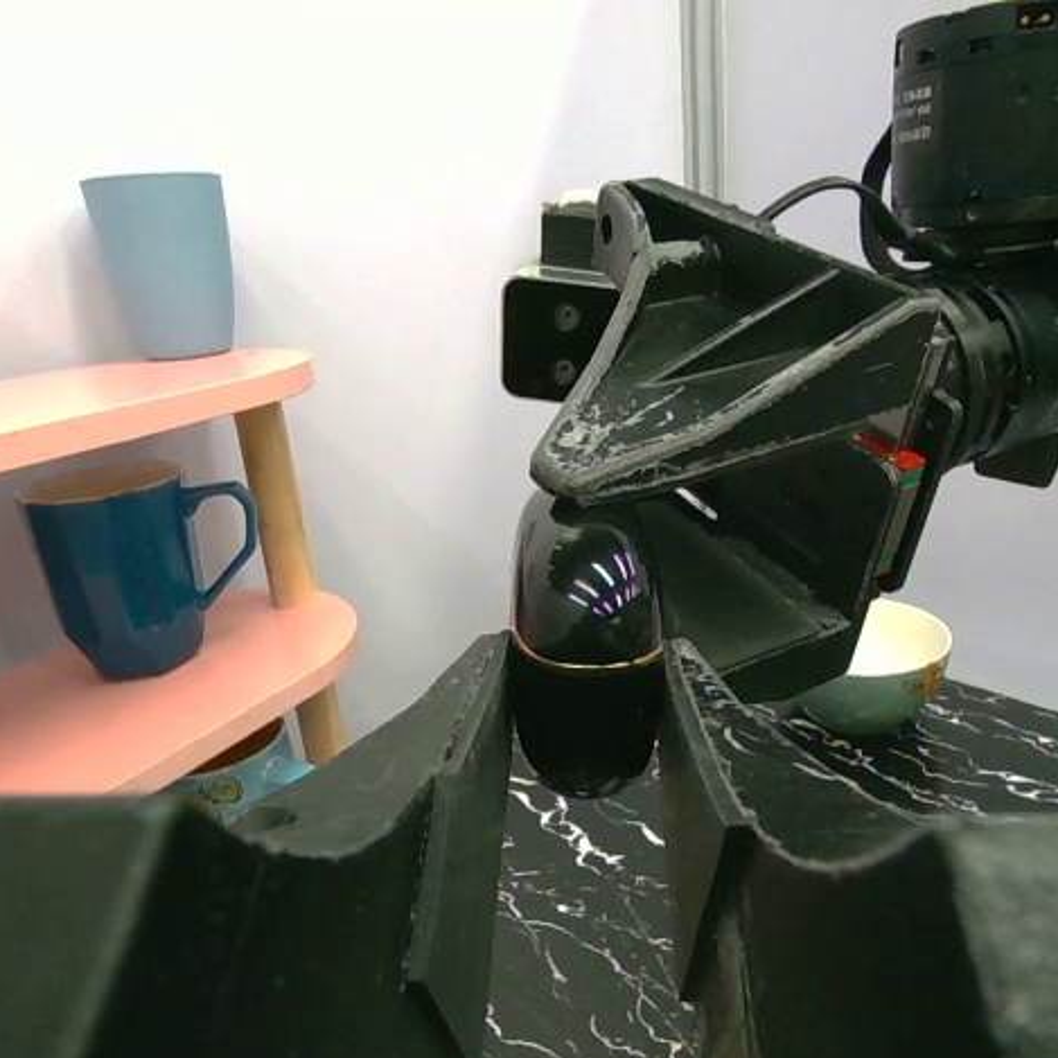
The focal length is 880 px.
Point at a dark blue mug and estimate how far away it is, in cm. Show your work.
Location: (125, 567)
Edge pixels: (125, 470), (190, 657)
Apparent span = √((190 - 125)² + (657 - 470)²) = 198 px
Physical span ≈ 11.3 cm
Depth = focal length × physical span / apparent span = 880 × 11.3 / 198 = 50.2 cm
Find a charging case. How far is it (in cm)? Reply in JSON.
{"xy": [587, 644], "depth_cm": 12.3}
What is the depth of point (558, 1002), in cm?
50.7
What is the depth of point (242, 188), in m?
0.604
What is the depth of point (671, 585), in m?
0.197
